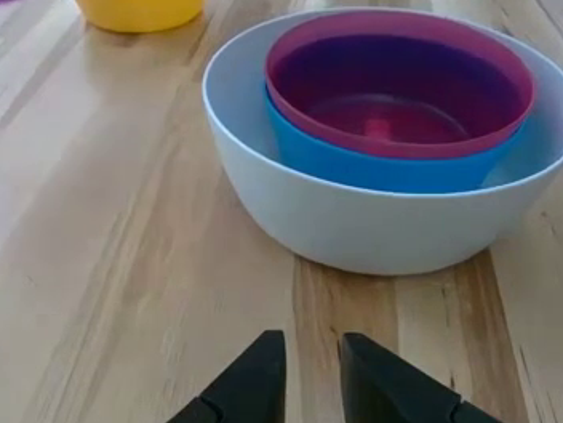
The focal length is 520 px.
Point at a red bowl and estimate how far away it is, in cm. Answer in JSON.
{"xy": [391, 82], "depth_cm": 28.3}
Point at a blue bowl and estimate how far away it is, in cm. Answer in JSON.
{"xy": [349, 167], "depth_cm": 19.8}
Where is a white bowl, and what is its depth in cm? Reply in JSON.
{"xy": [359, 229], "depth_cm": 19.0}
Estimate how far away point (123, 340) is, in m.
0.204
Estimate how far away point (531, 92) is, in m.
0.218
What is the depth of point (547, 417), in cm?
18.1
